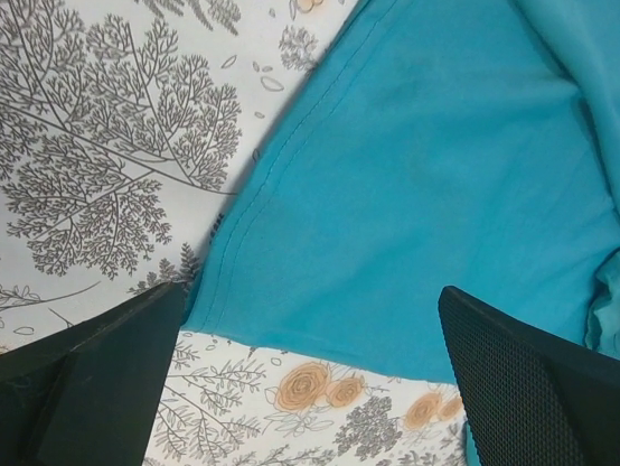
(1) Ranking the spot at pixel <280, 31> and the teal t-shirt at pixel <432, 168> by distance from the camera, which comes out farther?
Solution: The teal t-shirt at pixel <432, 168>.
(2) Is the spot at pixel <54, 86> in front of the spot at pixel <301, 57>, as seen from the camera?
Solution: Yes.
(3) In terms of distance to the camera, which is greater: the spot at pixel <213, 268> or the spot at pixel <609, 120>?
Solution: The spot at pixel <609, 120>.
(4) In this picture, how far from the camera is the spot at pixel <472, 154>?
Solution: About 258 mm.
